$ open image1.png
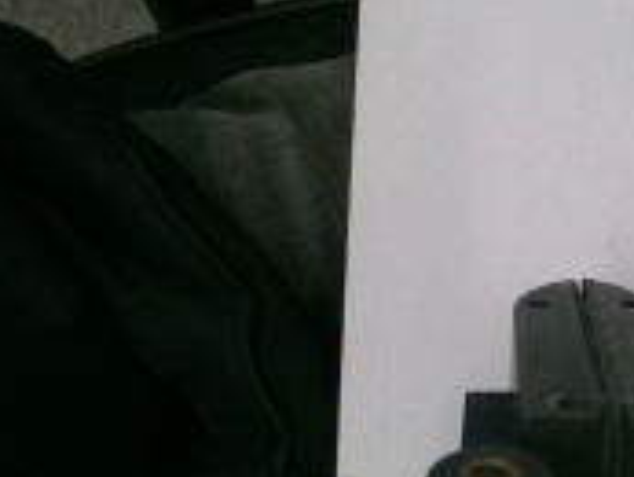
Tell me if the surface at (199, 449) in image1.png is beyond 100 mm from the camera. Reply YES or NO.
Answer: YES
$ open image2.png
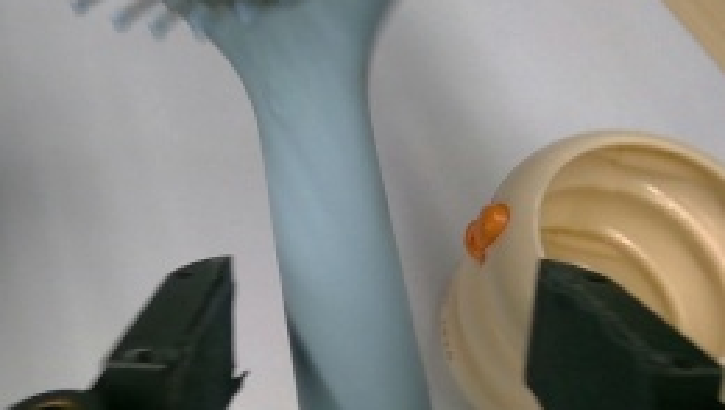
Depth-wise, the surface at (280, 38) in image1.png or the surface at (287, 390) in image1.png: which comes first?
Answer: the surface at (287, 390) in image1.png
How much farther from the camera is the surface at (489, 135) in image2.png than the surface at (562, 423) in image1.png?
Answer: 271 mm
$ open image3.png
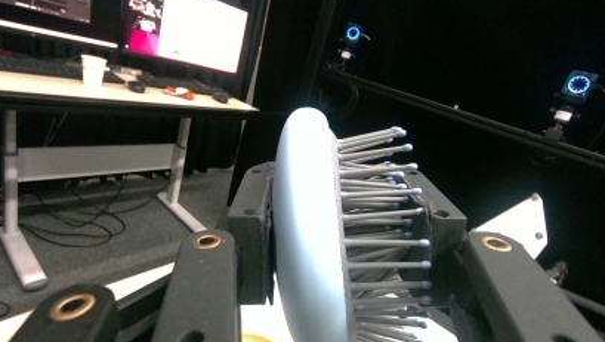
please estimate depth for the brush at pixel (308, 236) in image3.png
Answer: roughly 72 mm
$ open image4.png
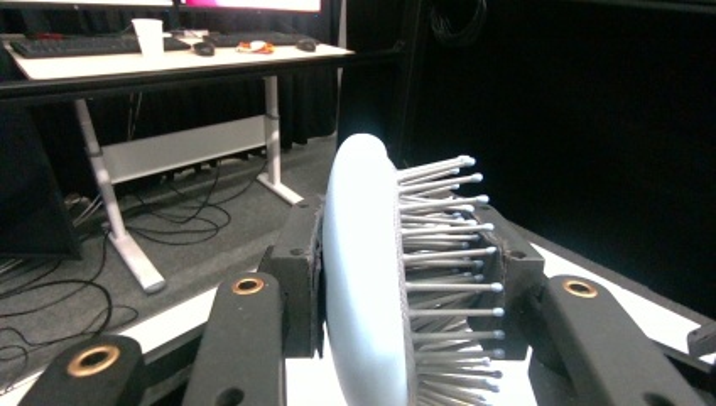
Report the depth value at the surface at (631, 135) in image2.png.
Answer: roughly 218 mm
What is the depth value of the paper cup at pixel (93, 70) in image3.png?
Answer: roughly 1094 mm
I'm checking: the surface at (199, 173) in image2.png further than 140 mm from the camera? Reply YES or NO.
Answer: YES
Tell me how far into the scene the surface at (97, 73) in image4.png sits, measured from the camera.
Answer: roughly 818 mm
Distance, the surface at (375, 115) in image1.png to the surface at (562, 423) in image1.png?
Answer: roughly 90 mm
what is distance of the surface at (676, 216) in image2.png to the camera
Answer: roughly 236 mm
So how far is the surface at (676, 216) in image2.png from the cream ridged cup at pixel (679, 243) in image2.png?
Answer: roughly 12 mm
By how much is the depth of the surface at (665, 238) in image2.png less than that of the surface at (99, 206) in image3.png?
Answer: 1456 mm
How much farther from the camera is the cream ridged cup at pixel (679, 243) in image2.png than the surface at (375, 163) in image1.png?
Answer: 93 mm
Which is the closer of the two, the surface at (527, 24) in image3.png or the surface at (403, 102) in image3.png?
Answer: the surface at (527, 24) in image3.png
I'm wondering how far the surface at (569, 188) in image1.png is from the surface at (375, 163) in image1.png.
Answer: roughly 36 mm
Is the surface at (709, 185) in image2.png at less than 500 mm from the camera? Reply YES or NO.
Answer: YES
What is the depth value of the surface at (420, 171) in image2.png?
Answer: roughly 323 mm
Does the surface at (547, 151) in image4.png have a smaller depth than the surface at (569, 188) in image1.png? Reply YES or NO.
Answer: NO
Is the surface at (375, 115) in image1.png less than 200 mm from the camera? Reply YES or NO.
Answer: YES
